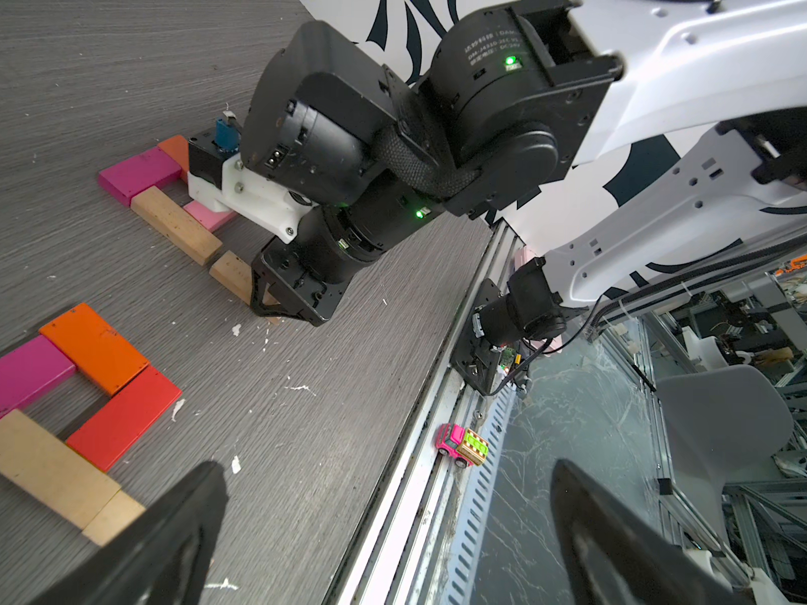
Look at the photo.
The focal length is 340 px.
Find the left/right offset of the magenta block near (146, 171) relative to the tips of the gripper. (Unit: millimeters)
left by 212 mm
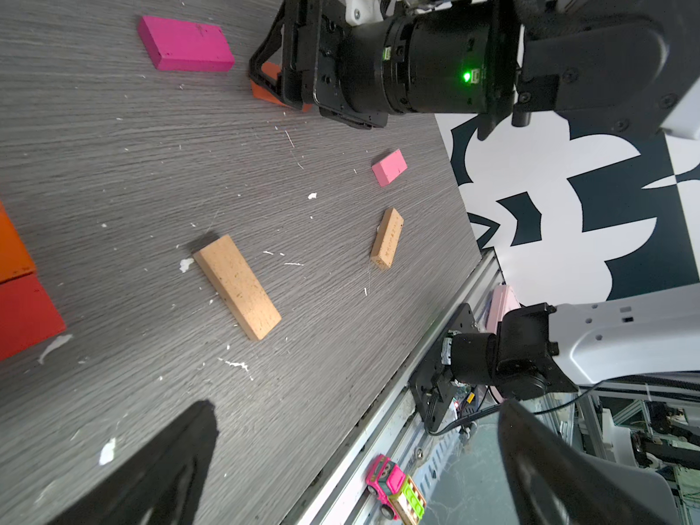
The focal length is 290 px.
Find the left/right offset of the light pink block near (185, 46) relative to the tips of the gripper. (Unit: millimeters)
left by 123 mm
